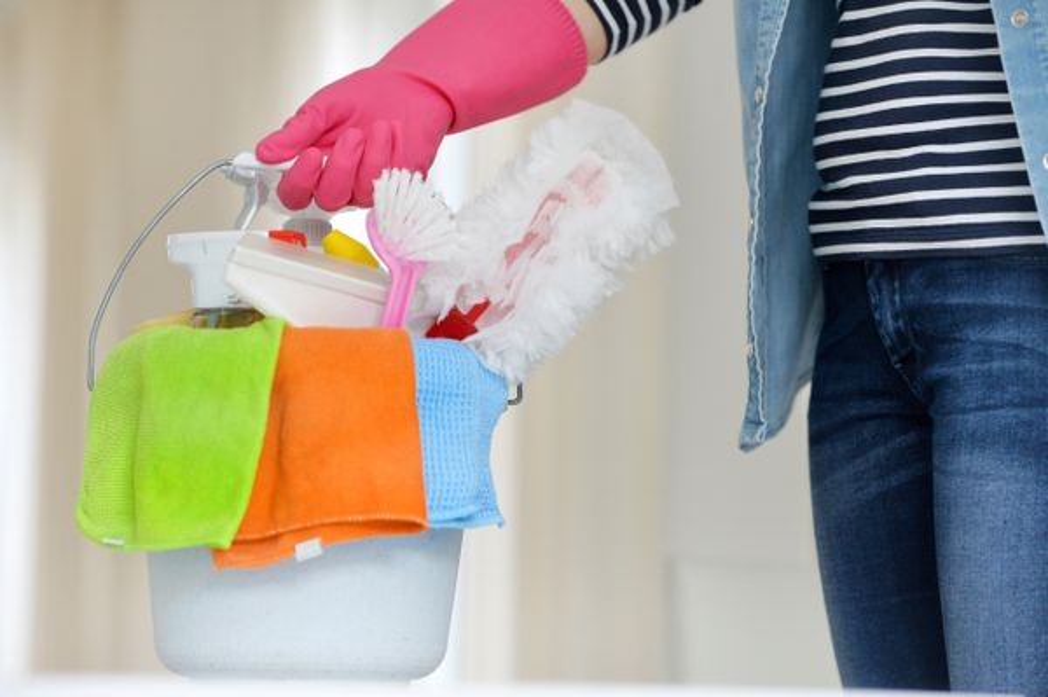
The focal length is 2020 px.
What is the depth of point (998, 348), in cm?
158.6
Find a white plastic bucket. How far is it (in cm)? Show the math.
Location: (330, 587)
Edge pixels: (261, 234), (320, 675)
Size in the image = √((320 - 261)² + (675 - 234)²) = 445 px
Physical size ≈ 31.8 cm
Distance = focal length × physical size / size in the image = 2020 × 31.8 / 445 = 144.4 cm
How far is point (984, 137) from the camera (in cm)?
161.5
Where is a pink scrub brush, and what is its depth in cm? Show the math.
Location: (409, 234)
Edge pixels: (402, 325), (411, 173)
Size in the image = √((411 - 402)² + (325 - 173)²) = 152 px
Physical size ≈ 11.3 cm
Distance = focal length × physical size / size in the image = 2020 × 11.3 / 152 = 150.2 cm
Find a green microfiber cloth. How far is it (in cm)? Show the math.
Location: (177, 435)
Edge pixels: (123, 547), (229, 329)
Size in the image = √((229 - 123)² + (547 - 329)²) = 242 px
Physical size ≈ 16.9 cm
Distance = focal length × physical size / size in the image = 2020 × 16.9 / 242 = 141.1 cm
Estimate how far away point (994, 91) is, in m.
1.621
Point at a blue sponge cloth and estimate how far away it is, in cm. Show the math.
Location: (456, 432)
Edge pixels: (448, 339), (465, 526)
Size in the image = √((465 - 448)² + (526 - 339)²) = 188 px
Physical size ≈ 13.5 cm
Distance = focal length × physical size / size in the image = 2020 × 13.5 / 188 = 145.1 cm
